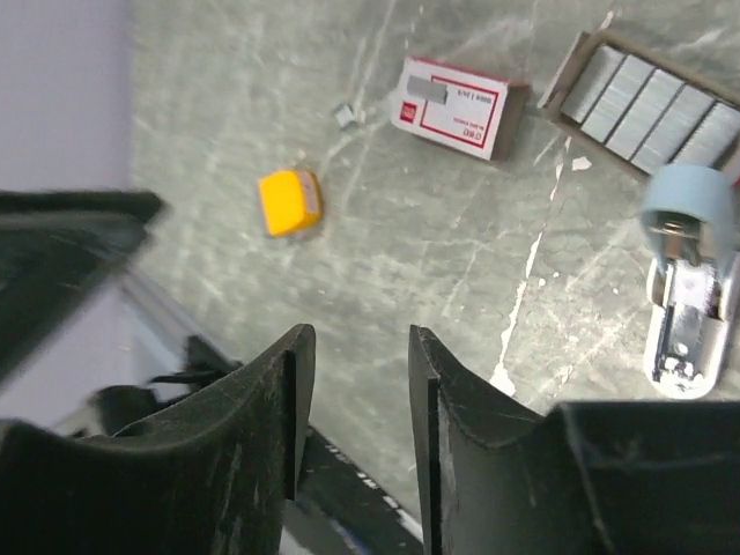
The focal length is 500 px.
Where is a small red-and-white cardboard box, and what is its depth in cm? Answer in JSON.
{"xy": [458, 106], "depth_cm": 25.3}
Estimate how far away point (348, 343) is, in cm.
36.6
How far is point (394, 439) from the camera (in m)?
0.347
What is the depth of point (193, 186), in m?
0.489
